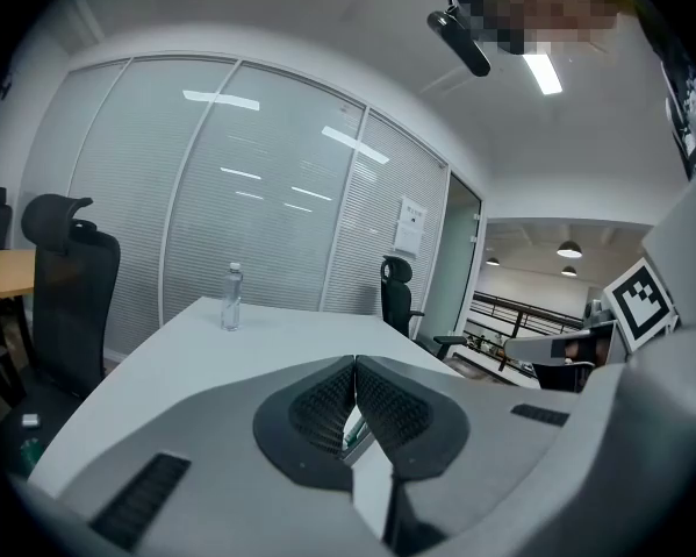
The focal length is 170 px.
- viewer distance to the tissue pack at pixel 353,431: 0.207 m
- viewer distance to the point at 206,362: 0.356 m
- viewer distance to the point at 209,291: 0.948 m
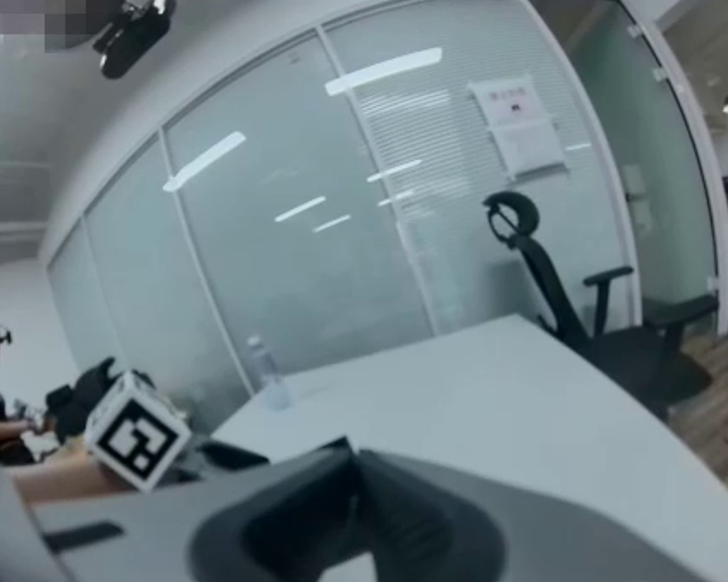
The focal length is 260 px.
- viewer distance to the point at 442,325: 1.166 m
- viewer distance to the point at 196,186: 1.286 m
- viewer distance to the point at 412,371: 0.681 m
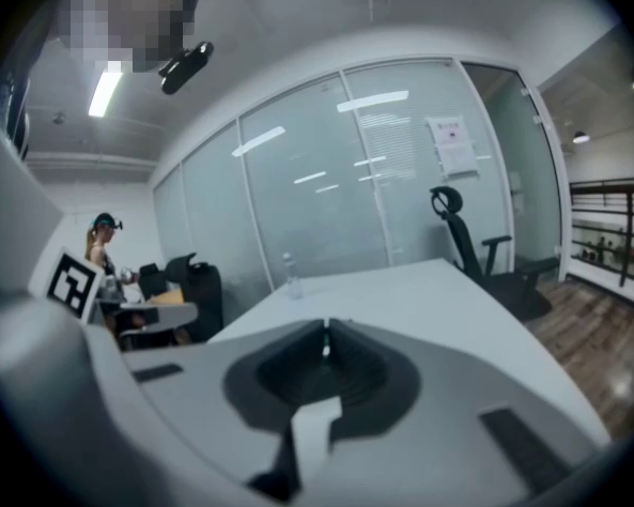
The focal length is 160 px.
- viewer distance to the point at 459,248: 0.843 m
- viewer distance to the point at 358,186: 1.108 m
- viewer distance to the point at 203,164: 1.535 m
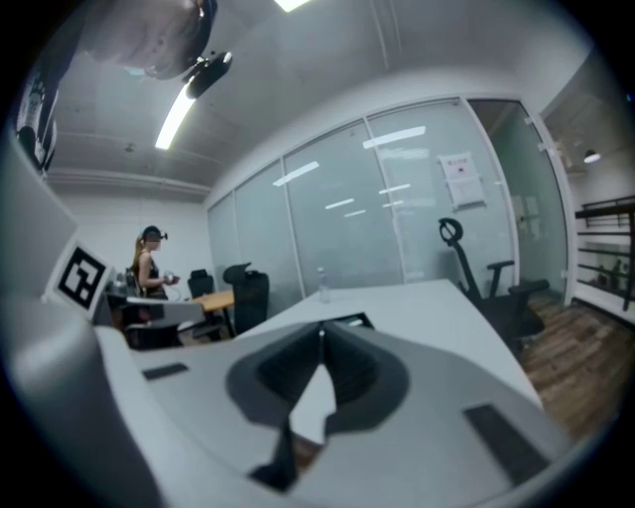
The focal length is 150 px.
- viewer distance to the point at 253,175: 2.009 m
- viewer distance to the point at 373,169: 1.266 m
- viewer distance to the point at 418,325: 0.460 m
